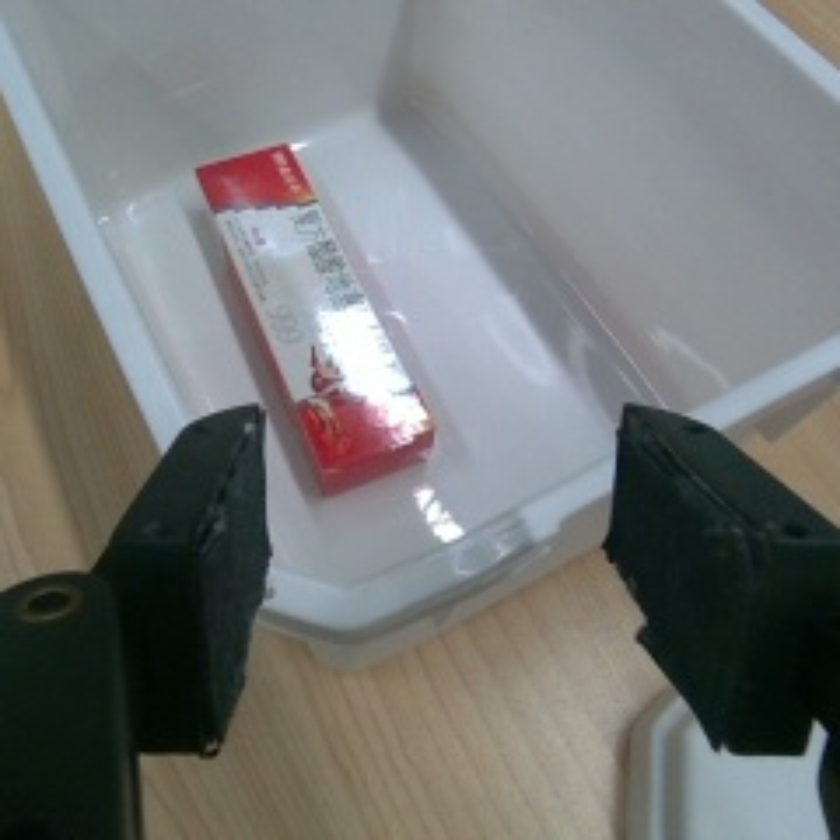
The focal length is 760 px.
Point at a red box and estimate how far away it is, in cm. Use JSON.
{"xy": [358, 411], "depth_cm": 25.3}
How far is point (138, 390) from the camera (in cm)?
14.0
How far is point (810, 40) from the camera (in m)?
0.384
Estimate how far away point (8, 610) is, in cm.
6.8
